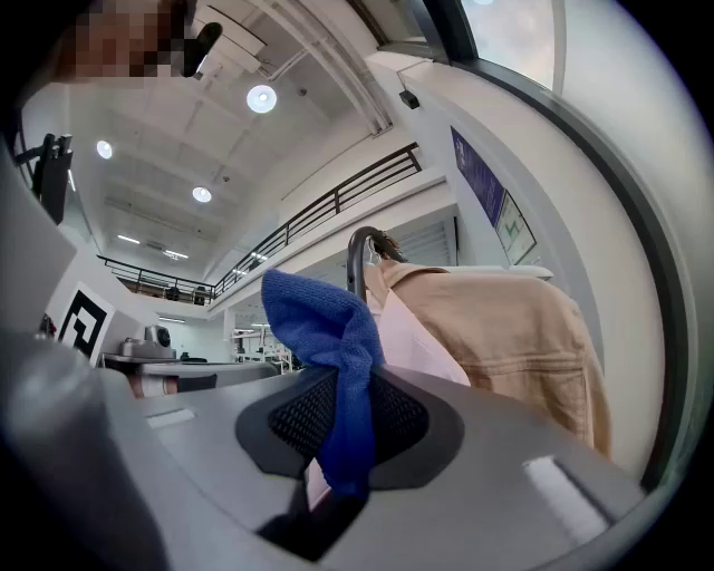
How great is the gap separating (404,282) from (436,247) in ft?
8.805

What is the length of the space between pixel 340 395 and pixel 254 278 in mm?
3693

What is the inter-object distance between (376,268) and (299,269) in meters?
2.246

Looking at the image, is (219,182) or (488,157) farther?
(219,182)

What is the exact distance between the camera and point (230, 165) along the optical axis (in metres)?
3.011

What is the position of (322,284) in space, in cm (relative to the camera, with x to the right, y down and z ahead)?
(-2.1, 0.1, 10.2)

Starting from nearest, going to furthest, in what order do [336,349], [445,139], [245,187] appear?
1. [336,349]
2. [445,139]
3. [245,187]

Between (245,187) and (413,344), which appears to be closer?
(413,344)

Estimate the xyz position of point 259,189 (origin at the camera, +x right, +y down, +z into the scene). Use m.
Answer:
(-2.637, -2.530, 3.833)

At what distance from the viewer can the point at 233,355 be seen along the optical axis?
338.6 cm

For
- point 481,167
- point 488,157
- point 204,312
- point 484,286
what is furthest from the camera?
point 204,312

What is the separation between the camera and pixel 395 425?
69 millimetres

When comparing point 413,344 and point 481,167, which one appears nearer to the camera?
point 413,344

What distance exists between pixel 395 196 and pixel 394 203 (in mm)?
85

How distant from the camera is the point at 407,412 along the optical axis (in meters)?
0.064

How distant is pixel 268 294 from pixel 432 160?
2068 millimetres

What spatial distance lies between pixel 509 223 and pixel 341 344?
76.1cm

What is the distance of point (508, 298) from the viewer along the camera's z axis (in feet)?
0.457

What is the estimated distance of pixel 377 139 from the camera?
8.149ft

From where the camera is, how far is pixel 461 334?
171mm

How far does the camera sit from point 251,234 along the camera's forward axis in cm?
438.1

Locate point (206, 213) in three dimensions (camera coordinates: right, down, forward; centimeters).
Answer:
(-463.9, -213.9, 396.3)

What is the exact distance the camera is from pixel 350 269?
22.3 centimetres
